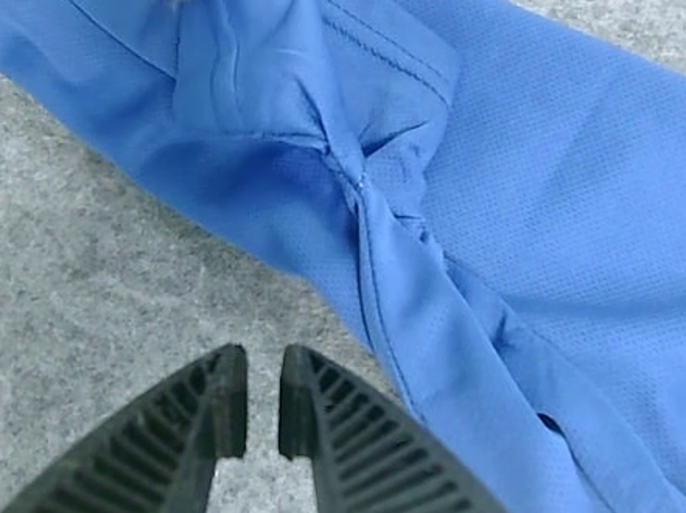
Question: Tell me: the surface at 153,448 or the surface at 154,148, which is nearer the camera? Reply in plain English.
Answer: Of the surface at 154,148 and the surface at 153,448, the one nearer the lens is the surface at 153,448.

Question: Does the surface at 128,164 fall at a range of less than 40 centimeters from the camera?
Answer: Yep.

Question: distance from camera to the surface at 84,246? [cm] No need to be exact. Reply in plain English.
Answer: The distance between the lens and the surface at 84,246 is 20 centimeters.

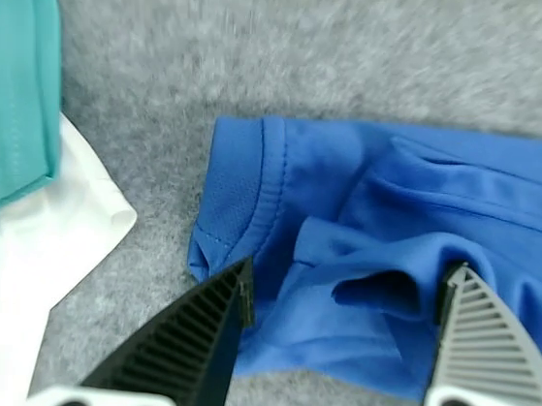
Question: Tell me: the surface at 489,326 or the surface at 77,100, which is nearer the camera? Reply in plain English.
Answer: Of the surface at 77,100 and the surface at 489,326, the one nearer the lens is the surface at 489,326.

Question: Does the surface at 353,258 fall at a range of less than 8 centimeters from the camera?
Answer: Nope.

Question: distance from camera to the surface at 521,196? [cm] No need to be exact. Reply in plain English.
Answer: The distance between the lens and the surface at 521,196 is 14 centimeters.

